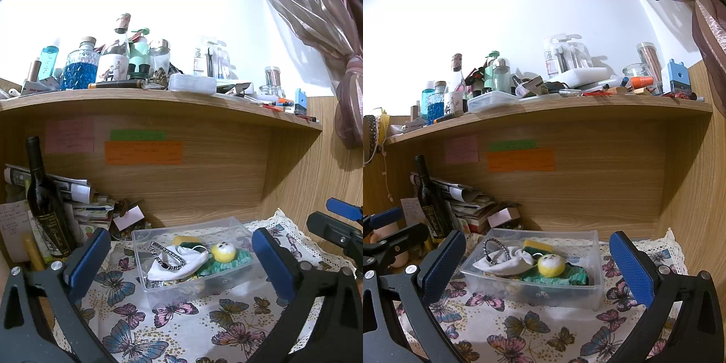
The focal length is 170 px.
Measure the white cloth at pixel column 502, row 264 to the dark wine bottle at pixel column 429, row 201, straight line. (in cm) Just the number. 26
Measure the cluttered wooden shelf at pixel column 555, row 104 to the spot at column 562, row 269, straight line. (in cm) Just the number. 26
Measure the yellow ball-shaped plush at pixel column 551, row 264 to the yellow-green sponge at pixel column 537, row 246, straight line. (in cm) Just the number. 10
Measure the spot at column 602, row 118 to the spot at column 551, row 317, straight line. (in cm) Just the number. 43
